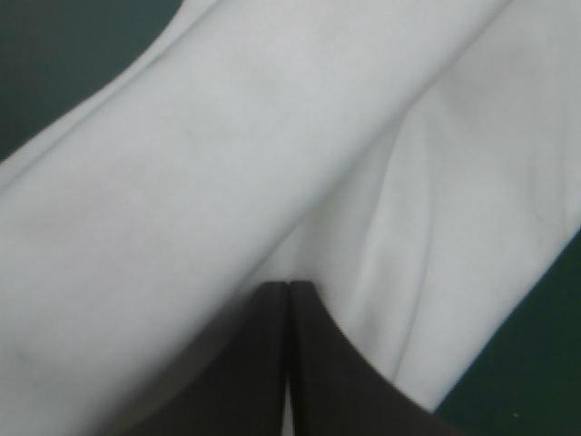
Out of the spot at column 85, row 21 and the spot at column 22, row 202, the one further from the camera is the spot at column 85, row 21.
The Euclidean distance from the spot at column 22, row 202 to the spot at column 109, row 24 measures 5.4 centimeters.
As far as I can tell, the spot at column 109, row 24 is 11.5 centimeters from the camera.
Looking through the camera, the spot at column 526, row 246 is about 13.9 centimeters away.
The range from the camera to the spot at column 473, row 391 is 14.7 centimeters.
The depth of the spot at column 113, row 144 is 8.9 centimeters.
The depth of the spot at column 277, row 193 is 9.8 centimeters.
